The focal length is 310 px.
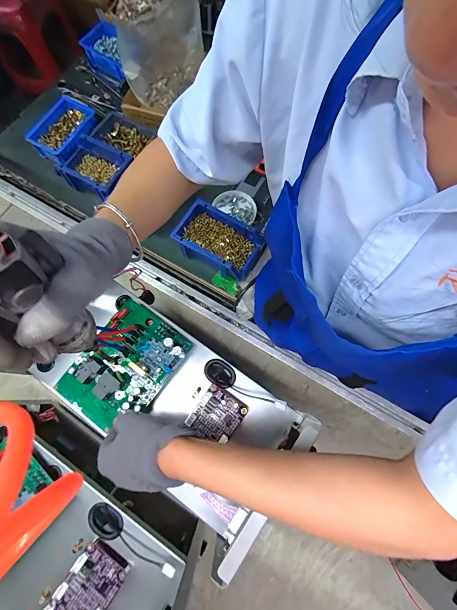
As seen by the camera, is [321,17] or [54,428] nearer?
[321,17]

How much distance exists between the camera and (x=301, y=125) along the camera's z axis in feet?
0.79

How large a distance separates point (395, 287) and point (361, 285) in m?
0.03

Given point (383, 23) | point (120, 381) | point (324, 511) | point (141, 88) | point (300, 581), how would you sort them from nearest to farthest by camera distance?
point (383, 23), point (324, 511), point (120, 381), point (300, 581), point (141, 88)

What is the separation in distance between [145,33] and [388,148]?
730mm

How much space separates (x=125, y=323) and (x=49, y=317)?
25.5 centimetres

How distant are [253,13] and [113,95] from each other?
0.74 meters

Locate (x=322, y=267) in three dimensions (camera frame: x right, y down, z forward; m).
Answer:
(0.094, -0.038, 0.307)

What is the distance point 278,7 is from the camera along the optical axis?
20.5 centimetres

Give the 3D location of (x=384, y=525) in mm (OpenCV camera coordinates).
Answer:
(107, 152, 210)

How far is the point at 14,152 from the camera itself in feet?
2.42

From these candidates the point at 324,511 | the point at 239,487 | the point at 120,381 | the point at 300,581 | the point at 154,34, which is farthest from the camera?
the point at 154,34

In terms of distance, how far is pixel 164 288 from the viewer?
26.26 inches

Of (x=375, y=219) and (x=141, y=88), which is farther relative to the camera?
(x=141, y=88)

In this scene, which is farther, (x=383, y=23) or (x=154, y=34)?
(x=154, y=34)

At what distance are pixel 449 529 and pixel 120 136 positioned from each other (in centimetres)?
85.9

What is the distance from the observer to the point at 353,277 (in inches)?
10.61

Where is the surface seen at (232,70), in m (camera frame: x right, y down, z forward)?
(0.003, -0.185, 0.242)

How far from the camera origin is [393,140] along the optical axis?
0.19 meters

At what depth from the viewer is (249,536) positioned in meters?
0.29

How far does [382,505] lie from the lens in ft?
0.70

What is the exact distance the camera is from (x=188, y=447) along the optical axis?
0.942 feet

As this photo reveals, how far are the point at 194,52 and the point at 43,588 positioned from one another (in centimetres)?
100.1
